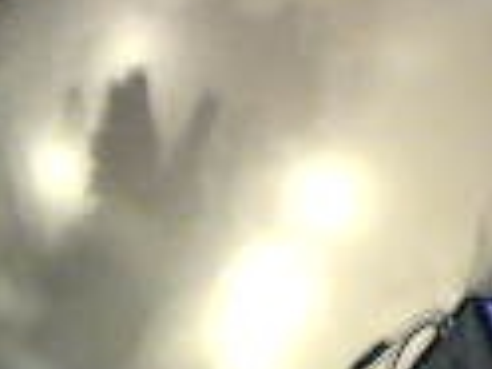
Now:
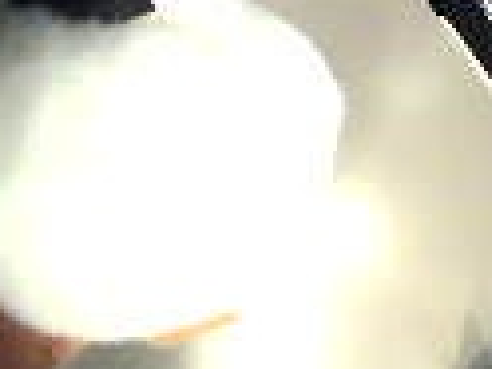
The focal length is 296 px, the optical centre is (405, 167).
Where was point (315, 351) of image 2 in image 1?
[324, 222]
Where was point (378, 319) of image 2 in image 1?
[393, 199]
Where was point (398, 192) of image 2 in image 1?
[417, 64]
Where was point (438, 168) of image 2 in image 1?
[456, 53]
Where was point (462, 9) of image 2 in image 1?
out of view
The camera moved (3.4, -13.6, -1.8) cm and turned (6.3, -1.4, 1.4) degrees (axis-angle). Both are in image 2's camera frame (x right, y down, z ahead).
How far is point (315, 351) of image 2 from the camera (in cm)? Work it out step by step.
Match in image 1: (324, 222)
Lens distortion: too large to triangulate
Estimated depth ≈ 33.2 cm
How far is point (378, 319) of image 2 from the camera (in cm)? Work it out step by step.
Match in image 1: (393, 199)
Lens distortion: too large to triangulate
Estimated depth ≈ 40.2 cm
